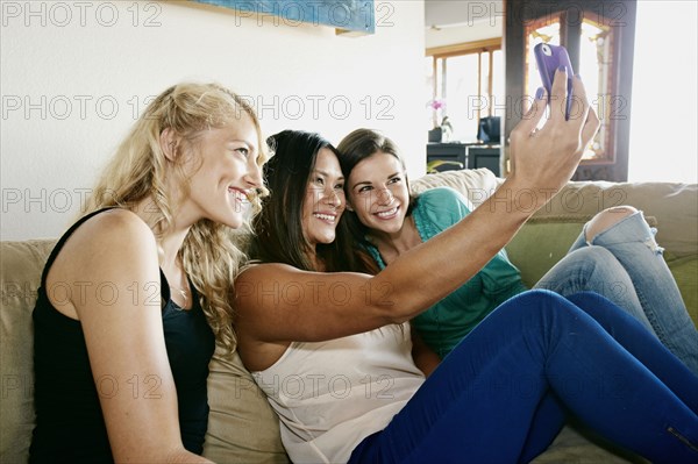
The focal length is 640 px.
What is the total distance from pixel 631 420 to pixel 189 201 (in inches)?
33.5

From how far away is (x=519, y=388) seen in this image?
44.5 inches

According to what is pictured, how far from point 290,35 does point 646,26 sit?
3.49 m

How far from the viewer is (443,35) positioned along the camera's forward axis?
332 inches

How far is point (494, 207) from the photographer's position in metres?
0.96

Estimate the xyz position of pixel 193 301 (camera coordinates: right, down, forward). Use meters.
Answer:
(-0.29, 0.13, 1.19)

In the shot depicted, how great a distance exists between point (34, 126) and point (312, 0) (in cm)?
93

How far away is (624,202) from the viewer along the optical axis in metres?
2.03

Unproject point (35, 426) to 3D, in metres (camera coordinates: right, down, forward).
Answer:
(-0.52, 0.32, 1.06)

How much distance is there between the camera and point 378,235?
72.4 inches

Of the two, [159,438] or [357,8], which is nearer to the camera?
[159,438]

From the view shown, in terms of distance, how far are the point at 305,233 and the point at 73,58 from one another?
66cm

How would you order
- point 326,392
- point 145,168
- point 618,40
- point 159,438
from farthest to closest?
point 618,40, point 326,392, point 145,168, point 159,438

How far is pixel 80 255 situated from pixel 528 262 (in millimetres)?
1485

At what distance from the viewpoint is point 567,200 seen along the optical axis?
2.10 meters

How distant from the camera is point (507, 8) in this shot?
4172 millimetres

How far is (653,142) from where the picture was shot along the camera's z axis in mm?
4629

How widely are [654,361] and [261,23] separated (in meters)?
1.38

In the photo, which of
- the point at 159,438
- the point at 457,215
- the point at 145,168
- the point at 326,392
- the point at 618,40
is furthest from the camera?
the point at 618,40

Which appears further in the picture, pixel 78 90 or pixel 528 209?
pixel 78 90

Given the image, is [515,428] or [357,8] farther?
[357,8]

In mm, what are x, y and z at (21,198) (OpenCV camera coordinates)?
(-704, -73, 1374)

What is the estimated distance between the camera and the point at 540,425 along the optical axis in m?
1.31
